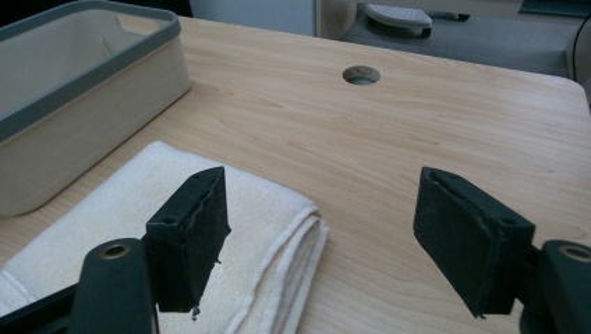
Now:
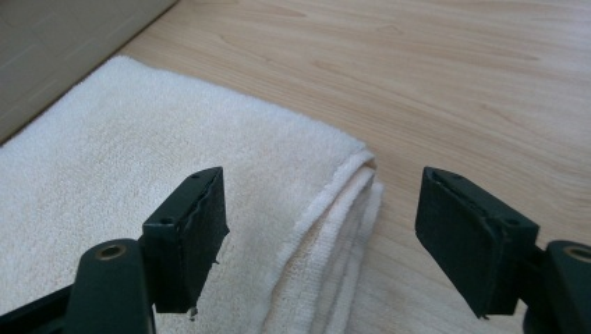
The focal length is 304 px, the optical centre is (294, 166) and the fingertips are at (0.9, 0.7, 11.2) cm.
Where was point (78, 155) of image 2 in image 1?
[136, 207]
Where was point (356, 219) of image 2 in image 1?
[308, 247]
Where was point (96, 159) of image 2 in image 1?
[147, 209]
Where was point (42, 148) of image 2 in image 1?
[112, 202]
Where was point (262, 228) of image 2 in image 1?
[250, 251]
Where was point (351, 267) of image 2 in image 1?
[306, 279]
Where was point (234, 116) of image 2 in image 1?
[234, 184]
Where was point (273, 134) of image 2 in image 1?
[258, 195]
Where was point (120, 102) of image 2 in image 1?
[162, 173]
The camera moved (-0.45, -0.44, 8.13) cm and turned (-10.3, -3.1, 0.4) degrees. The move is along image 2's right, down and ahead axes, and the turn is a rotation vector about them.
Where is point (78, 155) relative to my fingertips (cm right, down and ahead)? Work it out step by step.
In image 1: (136, 207)
Lens distortion: small
Without the rotation = (136, 207) rotated by (10.3, 3.1, -0.4) degrees = (158, 153)
Parallax in x = 158 - 78 = 80 px
Pixels from centre = 158 - 294 = -136 px
Depth = (focal length × move right - pixels from centre × move ahead) / parallax = (304 × (-0.45) - (-136) × 8.13) / 80 = (-136.8 - (-1105.68)) / 80 = 968.88 / 80 = 12.1 cm
Right of the camera = (x - centre x) × depth / focal length = (78 - 294) × 12.1 / 304 = -8.6 cm
Down from the camera = (y - centre y) × depth / focal length = (155 - 166) × 12.1 / 304 = -0.4 cm
Offset = (right, down, depth) - fingertips = (-8.6, -0.4, 12.1) - (0.9, 0.7, 11.2) = (-9.5, -1.1, 0.9) cm
Between the fingers? no
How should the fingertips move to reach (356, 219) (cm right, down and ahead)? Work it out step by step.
In image 1: (308, 247)
Lens distortion: small
Without the rotation = (308, 247) rotated by (10.3, 3.1, -0.4) degrees = (324, 191)
Parallax in x = 324 - 356 = -32 px
Pixels from centre = 324 - 294 = 30 px
Depth = (focal length × move right - pixels from centre × move ahead) / parallax = (304 × (-0.45) - 30 × 8.13) / (-32) = (-136.8 - 243.9) / (-32) = -380.7 / (-32) = 11.9 cm
Right of the camera = (x - centre x) × depth / focal length = (356 - 294) × 11.9 / 304 = 2.4 cm
Down from the camera = (y - centre y) × depth / focal length = (219 - 166) × 11.9 / 304 = 2.1 cm
Offset = (right, down, depth) - fingertips = (2.4, 2.1, 11.9) - (0.9, 0.7, 11.2) = (1.5, 1.4, 0.7) cm
Between the fingers? maybe
